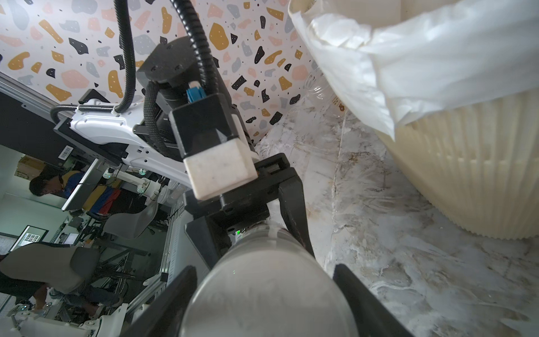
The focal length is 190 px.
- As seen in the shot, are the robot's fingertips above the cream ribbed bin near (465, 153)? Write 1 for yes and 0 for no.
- 0
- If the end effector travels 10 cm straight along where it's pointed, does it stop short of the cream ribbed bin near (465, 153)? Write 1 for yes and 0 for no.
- 0
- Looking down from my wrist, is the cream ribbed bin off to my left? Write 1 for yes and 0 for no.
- 0
